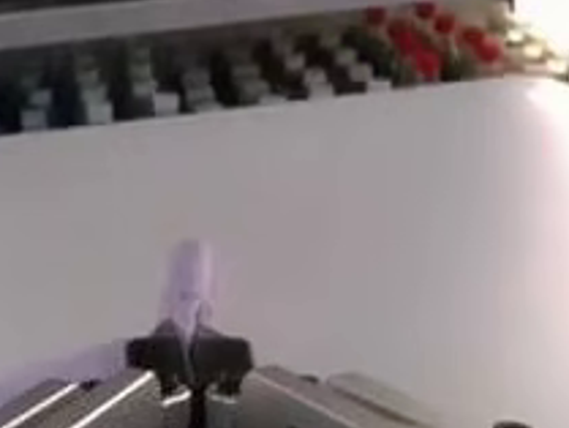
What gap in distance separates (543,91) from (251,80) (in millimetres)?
676

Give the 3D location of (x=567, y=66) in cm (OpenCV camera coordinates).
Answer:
(37.4, -19.9, 124.7)

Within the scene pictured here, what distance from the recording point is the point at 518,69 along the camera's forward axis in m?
1.195

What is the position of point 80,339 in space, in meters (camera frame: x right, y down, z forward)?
(-0.080, 0.048, 0.341)

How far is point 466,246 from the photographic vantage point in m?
0.403

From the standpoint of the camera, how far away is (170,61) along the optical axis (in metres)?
1.259

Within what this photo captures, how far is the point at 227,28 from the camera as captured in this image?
1.317m

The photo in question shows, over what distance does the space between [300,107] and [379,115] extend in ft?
0.155

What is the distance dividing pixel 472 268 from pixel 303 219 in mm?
81

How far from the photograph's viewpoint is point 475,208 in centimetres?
43.3

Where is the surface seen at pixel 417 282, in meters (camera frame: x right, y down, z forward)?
(0.053, 0.027, 0.378)

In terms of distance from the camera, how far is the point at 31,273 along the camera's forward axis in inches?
14.93

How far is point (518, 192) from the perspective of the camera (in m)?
0.449

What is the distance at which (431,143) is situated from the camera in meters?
0.498

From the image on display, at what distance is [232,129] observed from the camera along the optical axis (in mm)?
516

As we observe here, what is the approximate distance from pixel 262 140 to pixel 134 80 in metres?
0.699
